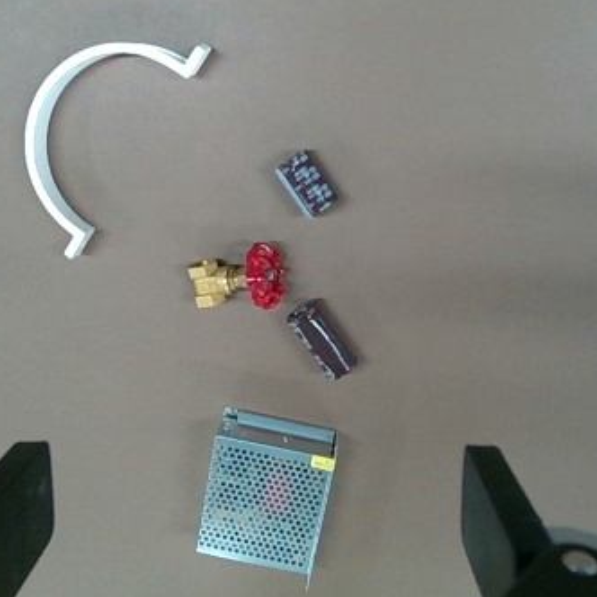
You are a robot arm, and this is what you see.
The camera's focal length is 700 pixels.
Input: Tell me the distance between the camera and the red valve at pixel x=265, y=258. Reply in plain English.
Output: The camera is 53 cm from the red valve at pixel x=265, y=258.
Input: is it lined up with the red valve at pixel x=265, y=258 within 0.71 cm or not
Answer yes or no.
Output: No
Input: Determine if the curved white plastic bracket at pixel x=81, y=60 is positioned left of the end effector. Answer yes or no.
Output: Yes
